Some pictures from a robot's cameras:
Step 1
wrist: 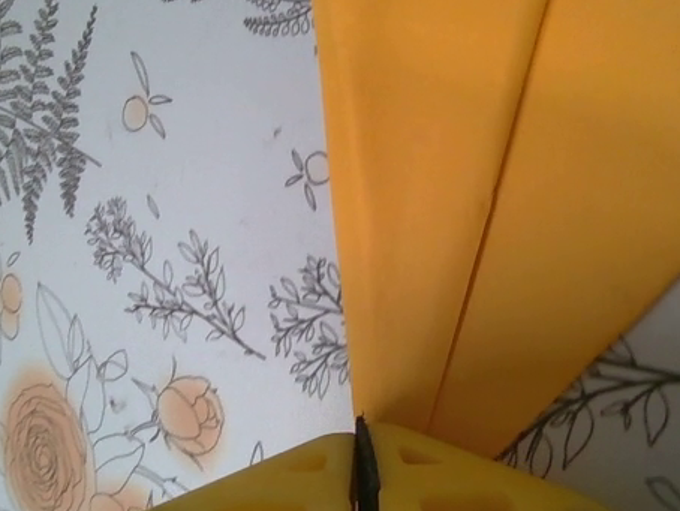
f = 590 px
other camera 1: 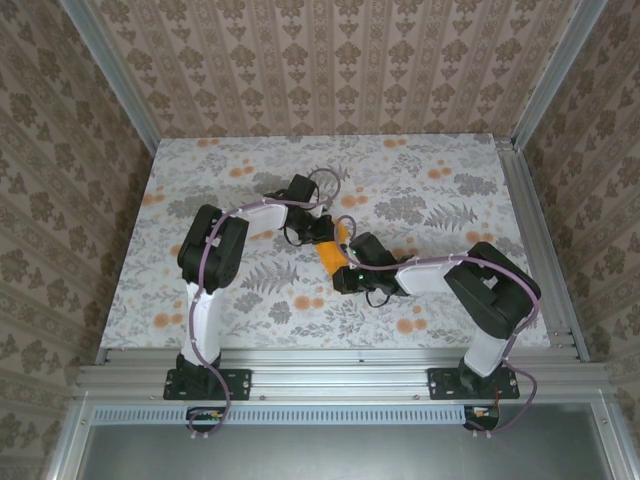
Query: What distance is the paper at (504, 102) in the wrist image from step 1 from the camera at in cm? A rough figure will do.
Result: 8 centimeters.
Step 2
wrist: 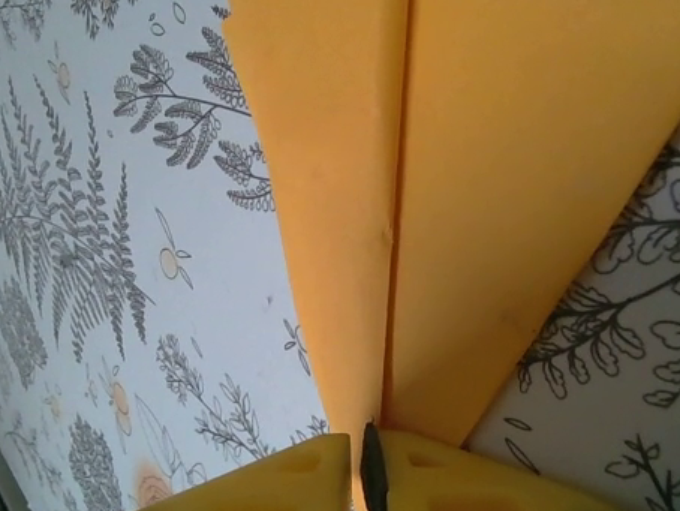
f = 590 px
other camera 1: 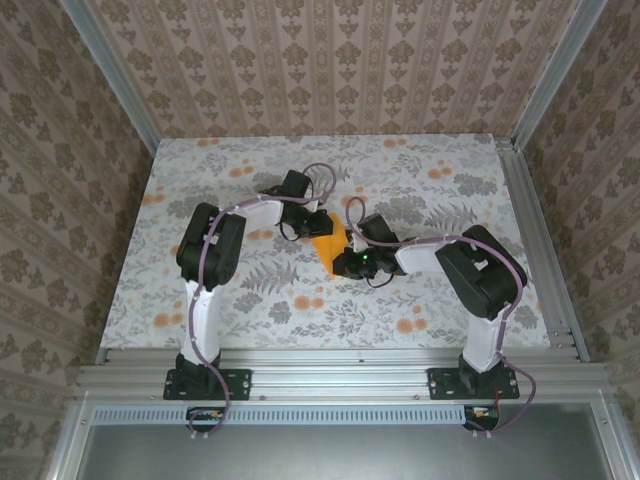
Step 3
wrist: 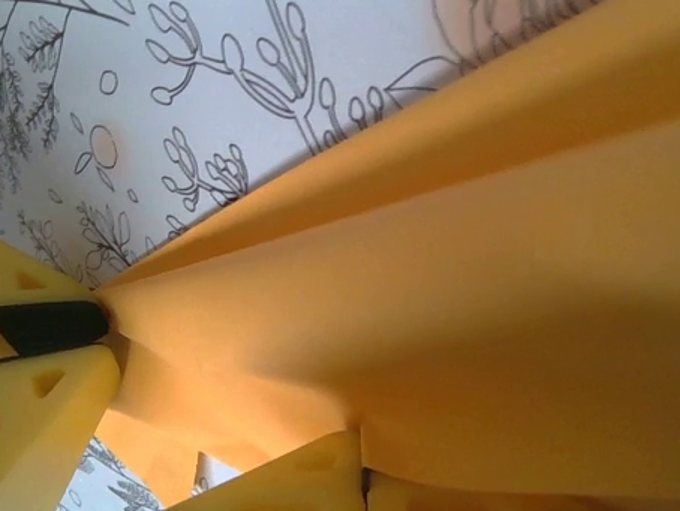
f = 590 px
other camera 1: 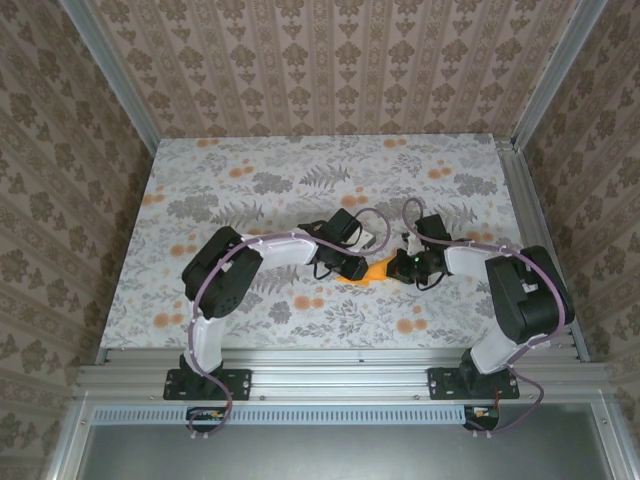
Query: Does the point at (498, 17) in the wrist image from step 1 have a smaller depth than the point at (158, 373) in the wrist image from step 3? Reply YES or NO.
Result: YES.
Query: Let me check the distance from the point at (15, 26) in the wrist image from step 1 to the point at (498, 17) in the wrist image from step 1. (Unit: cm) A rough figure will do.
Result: 14 centimeters.
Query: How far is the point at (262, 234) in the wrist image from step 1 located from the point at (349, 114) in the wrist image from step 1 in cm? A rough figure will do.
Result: 3 centimeters.
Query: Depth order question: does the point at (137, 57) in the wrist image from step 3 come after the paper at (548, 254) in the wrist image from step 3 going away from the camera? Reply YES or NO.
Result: YES.
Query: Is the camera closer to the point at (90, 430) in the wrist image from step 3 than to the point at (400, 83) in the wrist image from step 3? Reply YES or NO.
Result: NO.
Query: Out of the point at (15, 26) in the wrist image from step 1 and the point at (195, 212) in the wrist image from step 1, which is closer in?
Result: The point at (195, 212) in the wrist image from step 1.
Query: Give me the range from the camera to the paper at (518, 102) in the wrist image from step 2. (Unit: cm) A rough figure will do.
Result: 7 centimeters.
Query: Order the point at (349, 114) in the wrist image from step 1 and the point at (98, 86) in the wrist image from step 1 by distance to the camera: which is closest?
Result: The point at (349, 114) in the wrist image from step 1.
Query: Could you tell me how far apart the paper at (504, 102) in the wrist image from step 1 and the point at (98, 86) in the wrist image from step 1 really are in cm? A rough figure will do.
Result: 10 centimeters.
